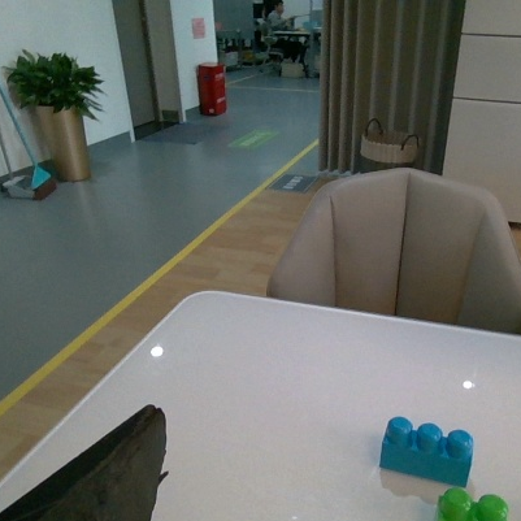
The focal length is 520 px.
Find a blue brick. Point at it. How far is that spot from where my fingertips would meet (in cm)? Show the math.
Where the fingertips would meet: pixel (372, 427), depth ≈ 10.2 cm
Blue brick: pixel (422, 454), depth ≈ 54.5 cm
Forward = object depth − fingertip depth = 54.5 − 10.2 = 44.3 cm
Right of the fingertips ≈ 9.2 cm
Down from the fingertips ≈ 12.1 cm
Straight-line distance = √(forward² + right² + down²) = √(44.3² + 9.2² + 12.1²) = 46.8 cm
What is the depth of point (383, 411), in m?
0.667
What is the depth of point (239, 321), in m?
0.858
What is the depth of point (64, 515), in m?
0.069
